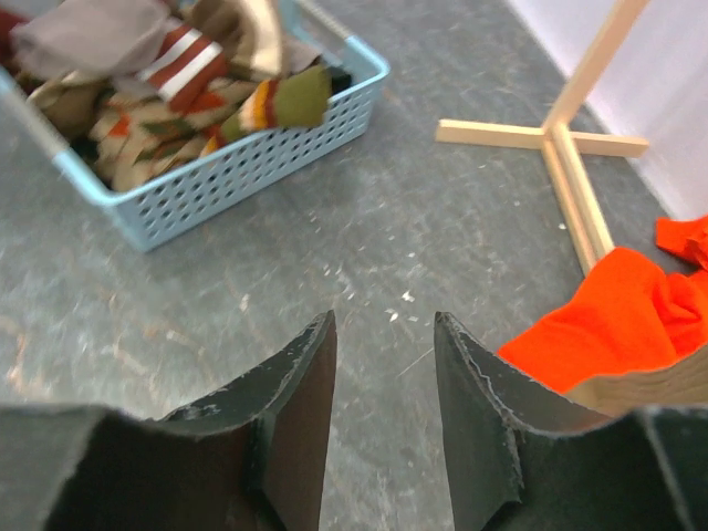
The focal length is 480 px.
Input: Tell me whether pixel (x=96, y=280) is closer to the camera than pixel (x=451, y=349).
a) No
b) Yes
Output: a
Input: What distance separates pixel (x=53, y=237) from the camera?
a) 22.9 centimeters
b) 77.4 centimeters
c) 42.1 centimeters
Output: c
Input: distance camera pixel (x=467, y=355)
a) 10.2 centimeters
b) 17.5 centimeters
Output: a
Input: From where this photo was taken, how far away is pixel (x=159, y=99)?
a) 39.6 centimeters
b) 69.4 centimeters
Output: a
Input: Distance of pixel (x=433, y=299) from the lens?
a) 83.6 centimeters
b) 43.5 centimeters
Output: b
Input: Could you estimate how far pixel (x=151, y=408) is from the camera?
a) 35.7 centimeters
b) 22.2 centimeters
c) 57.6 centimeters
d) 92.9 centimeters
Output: a
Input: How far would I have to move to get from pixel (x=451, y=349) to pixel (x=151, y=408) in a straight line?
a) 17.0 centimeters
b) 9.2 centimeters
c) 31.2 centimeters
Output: c
